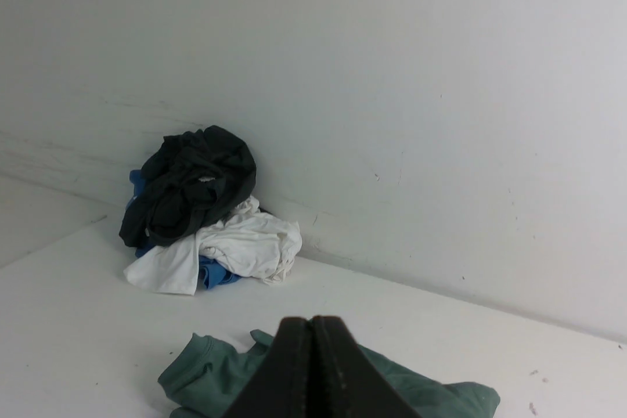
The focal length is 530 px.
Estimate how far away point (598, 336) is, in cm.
76.6
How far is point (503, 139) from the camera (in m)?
0.722
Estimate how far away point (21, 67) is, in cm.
116.0
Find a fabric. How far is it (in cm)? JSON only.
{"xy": [197, 173], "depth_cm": 91.0}
